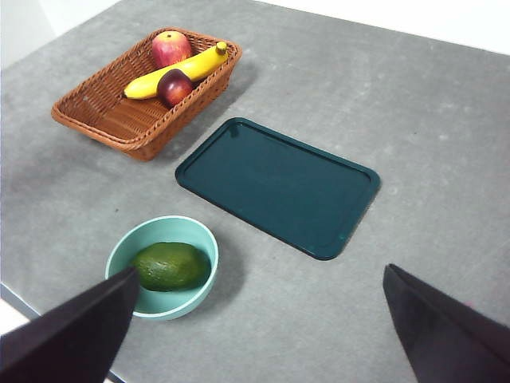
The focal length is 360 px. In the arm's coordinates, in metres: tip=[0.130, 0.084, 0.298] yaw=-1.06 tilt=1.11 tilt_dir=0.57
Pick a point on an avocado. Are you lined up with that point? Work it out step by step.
Avocado: pixel (169, 266)
Spot straight below the gripper: below the image
Offset right in the image ≈ -0.124 m
Offset up in the image ≈ 0.138 m
Image right, in the arm's axes = (cos(yaw), sin(yaw)) = (cos(-1.06), sin(-1.06)) = (0.489, -0.872)
Image up, in the arm's axes = (-sin(yaw), cos(yaw)) = (0.872, 0.489)
Move = offset right * image right + offset up * image up = -0.124 * (0.489, -0.872) + 0.138 * (0.872, 0.489) = (0.060, 0.176) m
Goal = tip + move = (0.130, 0.084) + (0.060, 0.176) = (0.190, 0.260) m
Length of the move = sqrt(0.060^2 + 0.176^2) = 0.186 m
Lined up (within 0.02 m)? 0.186 >= 0.02, so no
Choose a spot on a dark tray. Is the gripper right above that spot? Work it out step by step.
Dark tray: pixel (304, 195)
Spot straight below the gripper: below the image
Offset right in the image ≈ 0.030 m
Offset up in the image ≈ 0.269 m
Image right, in the arm's axes = (cos(yaw), sin(yaw)) = (cos(-1.06), sin(-1.06)) = (0.489, -0.872)
Image up, in the arm's axes = (-sin(yaw), cos(yaw)) = (0.872, 0.489)
Move = offset right * image right + offset up * image up = 0.030 * (0.489, -0.872) + 0.269 * (0.872, 0.489) = (0.249, 0.105) m
Goal = tip + move = (0.130, 0.084) + (0.249, 0.105) = (0.379, 0.189) m
Length of the move = sqrt(0.249^2 + 0.105^2) = 0.270 m
Lined up (within 0.02 m)? 0.270 >= 0.02, so no
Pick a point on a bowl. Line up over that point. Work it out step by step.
Bowl: pixel (154, 305)
Spot straight below the gripper: below the image
Offset right in the image ≈ -0.146 m
Offset up in the image ≈ 0.113 m
Image right, in the arm's axes = (cos(yaw), sin(yaw)) = (cos(-1.06), sin(-1.06)) = (0.489, -0.872)
Image up, in the arm's axes = (-sin(yaw), cos(yaw)) = (0.872, 0.489)
Move = offset right * image right + offset up * image up = -0.146 * (0.489, -0.872) + 0.113 * (0.872, 0.489) = (0.027, 0.183) m
Goal = tip + move = (0.130, 0.084) + (0.027, 0.183) = (0.157, 0.267) m
Length of the move = sqrt(0.027^2 + 0.183^2) = 0.185 m
Lined up to begin with (within 0.02 m)? 0.185 >= 0.02, so no
